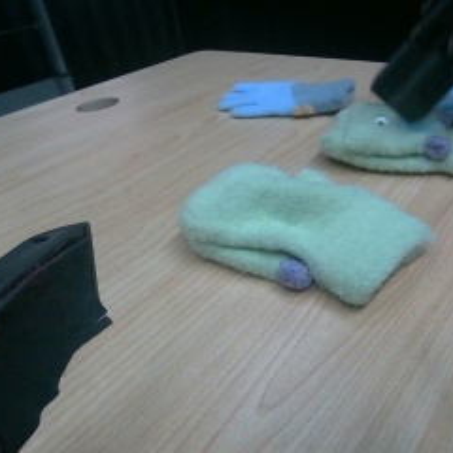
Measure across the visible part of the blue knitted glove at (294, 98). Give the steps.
Physical size ≈ 12.9 cm
Edge pixels: (221, 100), (351, 97)
Size in the image = √((351 − 221)² + (100 − 97)²) = 130 px
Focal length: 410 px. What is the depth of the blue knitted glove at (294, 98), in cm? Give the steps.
Depth = focal length × physical size ÷ size in the image = 410 × 12.9 ÷ 130 = 40.7 cm
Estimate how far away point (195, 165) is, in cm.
30.7
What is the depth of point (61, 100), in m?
0.50
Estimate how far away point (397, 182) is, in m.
0.26
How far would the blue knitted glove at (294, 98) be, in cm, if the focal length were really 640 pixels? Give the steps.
Depth = focal length × physical size ÷ size in the image = 640 × 12.9 ÷ 130 = 63.5 cm
